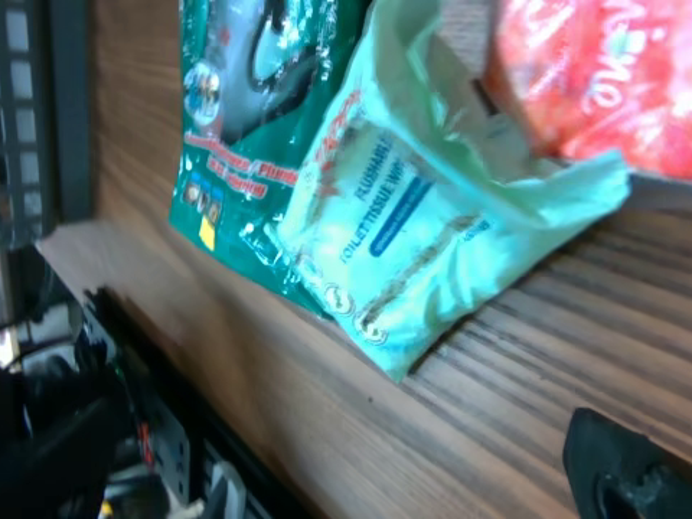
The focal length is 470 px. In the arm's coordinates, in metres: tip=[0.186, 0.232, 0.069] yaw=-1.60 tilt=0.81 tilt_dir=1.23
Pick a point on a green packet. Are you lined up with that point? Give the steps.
Green packet: pixel (265, 48)
Where the gripper would land, going straight down: (519, 331)
Offset right in the image ≈ -0.110 m
Offset up in the image ≈ 0.100 m
Image right, in the arm's axes = (cos(yaw), sin(yaw)) = (cos(-1.60), sin(-1.60)) = (-0.029, -1.000)
Image up, in the arm's axes = (-sin(yaw), cos(yaw)) = (1.000, -0.029)
Move = offset right · image right + offset up · image up = -0.110 · (-0.029, -1.000) + 0.100 · (1.000, -0.029) = (0.103, 0.107) m
Goal = tip + move = (0.186, 0.232) + (0.103, 0.107) = (0.289, 0.339) m
Length of the move = √(0.103² + 0.107²) = 0.149 m
Lined up (within 0.02 m)? 0.149 ≥ 0.02, so no
